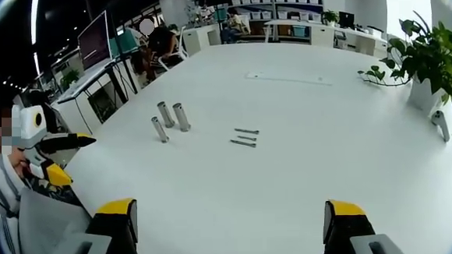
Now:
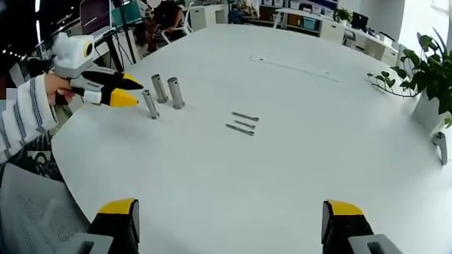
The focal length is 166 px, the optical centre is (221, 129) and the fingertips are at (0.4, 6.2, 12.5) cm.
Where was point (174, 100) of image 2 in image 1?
[181, 124]
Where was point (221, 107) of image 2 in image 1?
[224, 125]
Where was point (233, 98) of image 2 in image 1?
[233, 115]
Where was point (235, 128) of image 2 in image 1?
[238, 143]
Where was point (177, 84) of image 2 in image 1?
[181, 109]
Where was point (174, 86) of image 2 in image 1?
[179, 110]
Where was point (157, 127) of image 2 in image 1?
[167, 150]
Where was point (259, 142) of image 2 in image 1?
[261, 153]
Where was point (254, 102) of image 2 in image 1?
[253, 117]
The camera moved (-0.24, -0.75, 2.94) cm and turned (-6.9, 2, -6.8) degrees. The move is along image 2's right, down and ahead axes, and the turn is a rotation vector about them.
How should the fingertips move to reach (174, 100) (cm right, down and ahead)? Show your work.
Match in image 1: (181, 124)
Lens distortion: small
Without the rotation = (181, 124) rotated by (6.9, -2, 6.8) degrees = (176, 99)
Disparity in x = 176 − 174 = 2 px, too small to triangulate
Estimated depth ≈ 32.7 cm
Right of the camera ≈ -9.6 cm
Down from the camera ≈ -6.0 cm
Offset = (right, down, depth) − fingertips = (-9.6, -6.0, 32.7) − (0.4, 6.2, 12.5) = (-10.0, -12.2, 20.2) cm
Between the fingers? no
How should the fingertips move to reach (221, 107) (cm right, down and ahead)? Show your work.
Match in image 1: (224, 125)
Lens distortion: small
Without the rotation = (224, 125) rotated by (6.9, -2, 6.8) degrees = (220, 105)
Disparity in y = 105 − 107 = -2 px, too small to triangulate
Estimated depth ≈ 33.2 cm
Right of the camera ≈ 0.0 cm
Down from the camera ≈ -4.6 cm
Offset = (right, down, depth) − fingertips = (0.0, -4.6, 33.2) − (0.4, 6.2, 12.5) = (-0.4, -10.8, 20.7) cm
Between the fingers? no
